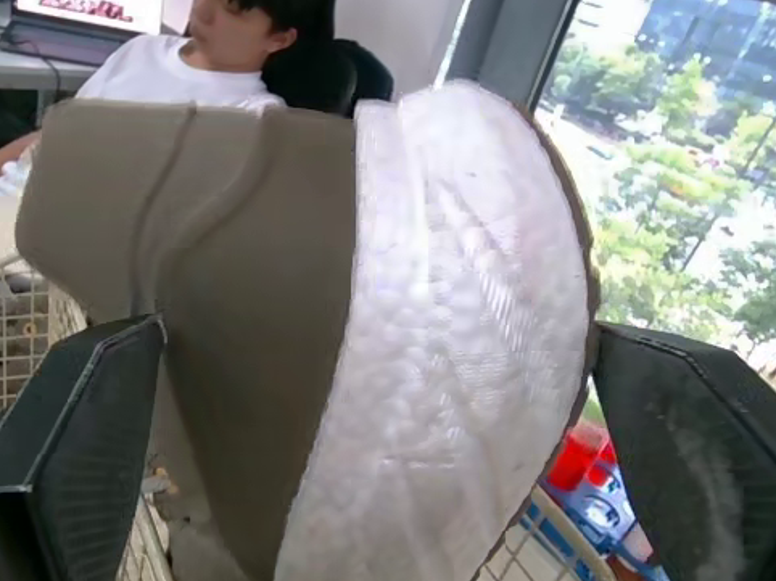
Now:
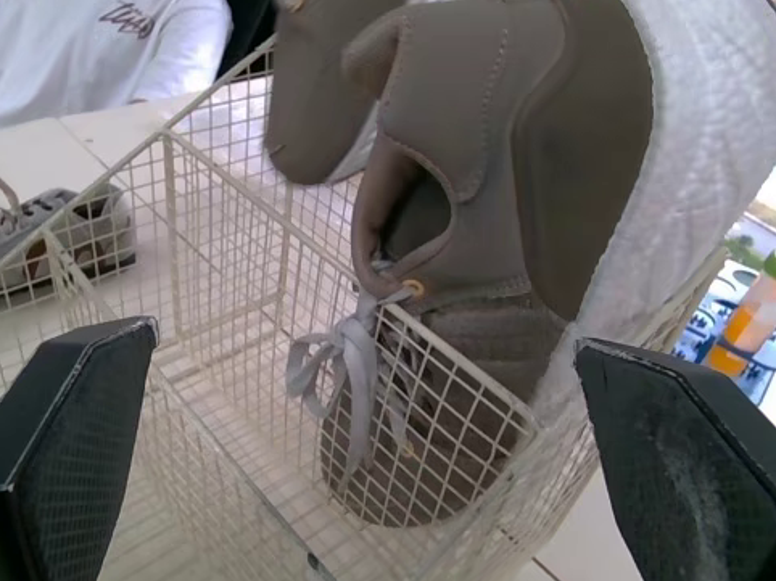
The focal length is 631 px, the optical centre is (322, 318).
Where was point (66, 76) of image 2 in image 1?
hidden
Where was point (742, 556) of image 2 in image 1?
on the gripper
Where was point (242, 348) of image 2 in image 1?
hidden
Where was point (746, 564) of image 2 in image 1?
on the gripper
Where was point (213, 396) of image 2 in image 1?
hidden
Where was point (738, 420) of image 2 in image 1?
on the gripper
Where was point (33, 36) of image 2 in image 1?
hidden
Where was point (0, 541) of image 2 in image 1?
on the gripper
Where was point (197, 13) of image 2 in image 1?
hidden
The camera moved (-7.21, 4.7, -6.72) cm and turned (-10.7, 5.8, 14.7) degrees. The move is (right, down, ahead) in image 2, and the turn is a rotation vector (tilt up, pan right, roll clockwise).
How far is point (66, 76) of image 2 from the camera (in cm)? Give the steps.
Same point in image 1: hidden, so can't triangulate
Depth by eye ≈ 87.0 cm
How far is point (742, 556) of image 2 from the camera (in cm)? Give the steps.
Same point in image 1: it moves with the camera, so can't triangulate
Depth by eye ≈ 6.3 cm
